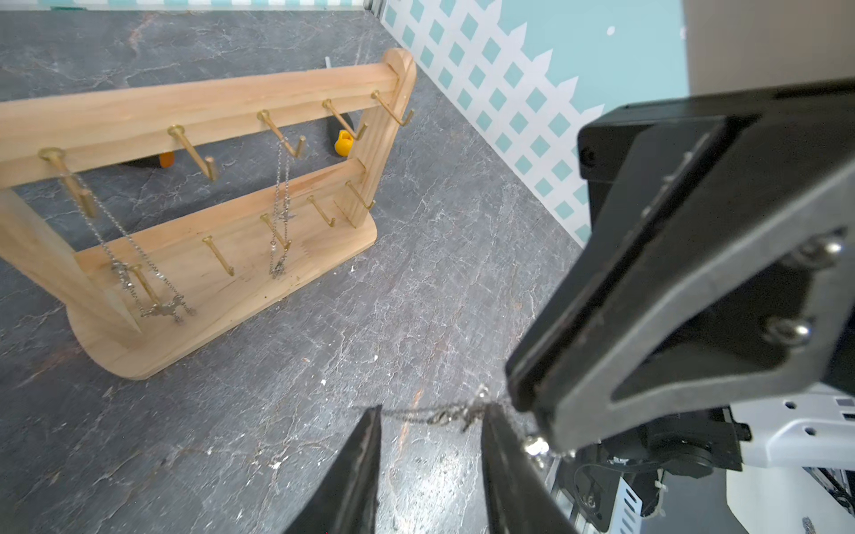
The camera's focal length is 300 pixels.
[request] Does the light-wood jewelry display stand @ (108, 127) sit on the left-hand side of the gripper in this picture?
(A) No
(B) Yes
[reply] (B)
[request] What is the projected distance from the fingertips to the light-wood jewelry display stand along the approach direction?
(A) 4.9 in
(B) 2.5 in
[reply] (B)
